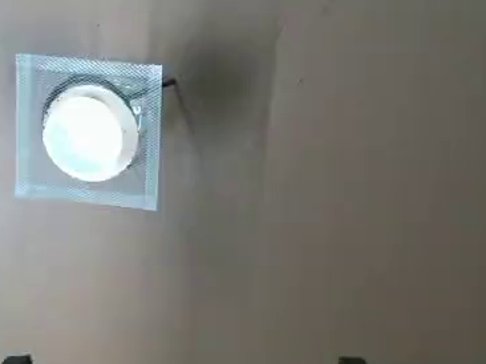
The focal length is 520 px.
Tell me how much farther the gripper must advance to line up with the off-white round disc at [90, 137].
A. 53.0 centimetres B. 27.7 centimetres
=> B. 27.7 centimetres
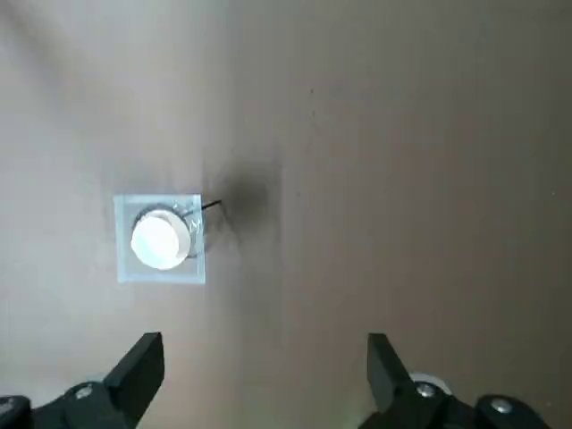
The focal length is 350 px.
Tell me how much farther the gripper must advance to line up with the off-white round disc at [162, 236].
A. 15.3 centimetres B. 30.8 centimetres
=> B. 30.8 centimetres
